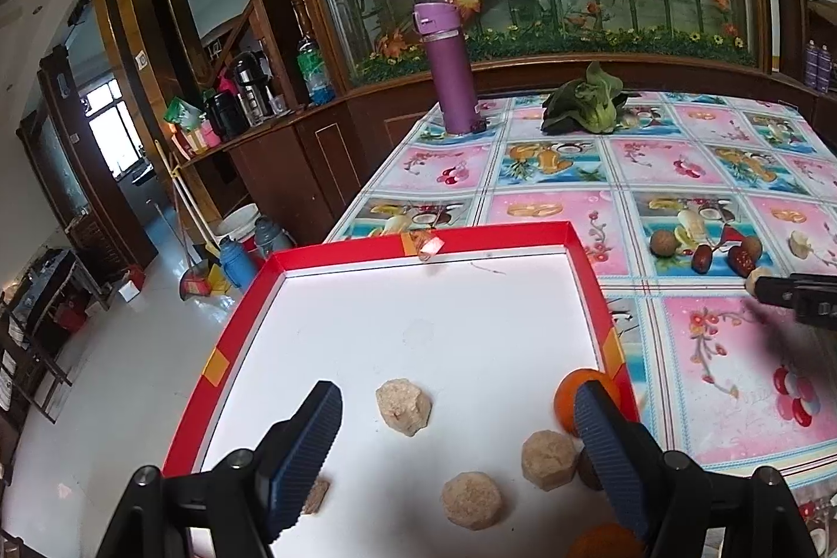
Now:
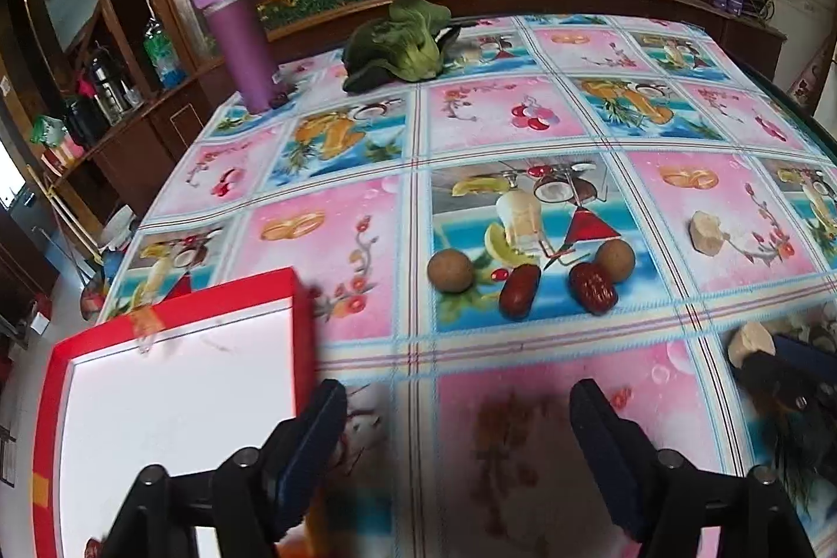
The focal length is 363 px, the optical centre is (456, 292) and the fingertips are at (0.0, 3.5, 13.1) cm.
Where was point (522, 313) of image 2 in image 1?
[705, 269]
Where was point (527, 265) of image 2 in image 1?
[705, 245]
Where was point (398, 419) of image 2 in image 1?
[643, 317]
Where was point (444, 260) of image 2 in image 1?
[663, 234]
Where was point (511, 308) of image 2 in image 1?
[700, 265]
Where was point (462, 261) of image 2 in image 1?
[673, 238]
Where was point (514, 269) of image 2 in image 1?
[699, 246]
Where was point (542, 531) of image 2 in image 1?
[734, 382]
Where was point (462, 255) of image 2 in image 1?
[672, 234]
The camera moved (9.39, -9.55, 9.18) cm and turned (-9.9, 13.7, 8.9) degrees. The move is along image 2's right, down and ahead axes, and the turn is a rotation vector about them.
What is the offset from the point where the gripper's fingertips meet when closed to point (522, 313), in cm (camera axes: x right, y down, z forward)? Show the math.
Match in image 1: (705, 269)
Lens distortion: too large to triangulate
Estimated depth ≈ 16.8 cm
Right of the camera = (x - centre x) * depth / focal length = (522 - 456) * 16.8 / 363 = 3.1 cm
Down from the camera = (y - centre y) * depth / focal length = (313 - 292) * 16.8 / 363 = 1.0 cm
Offset = (right, down, depth) - fingertips = (3.1, 1.0, 16.8) - (0.0, 3.5, 13.1) = (3.1, -2.5, 3.7) cm
Between the fingers? no
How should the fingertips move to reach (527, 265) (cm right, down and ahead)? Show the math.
Match in image 1: (705, 245)
Lens distortion: too large to triangulate
Estimated depth ≈ 17.7 cm
Right of the camera = (x - centre x) * depth / focal length = (527 - 456) * 17.7 / 363 = 3.5 cm
Down from the camera = (y - centre y) * depth / focal length = (265 - 292) * 17.7 / 363 = -1.3 cm
Offset = (right, down, depth) - fingertips = (3.5, -1.3, 17.7) - (0.0, 3.5, 13.1) = (3.5, -4.8, 4.6) cm
Between the fingers? no
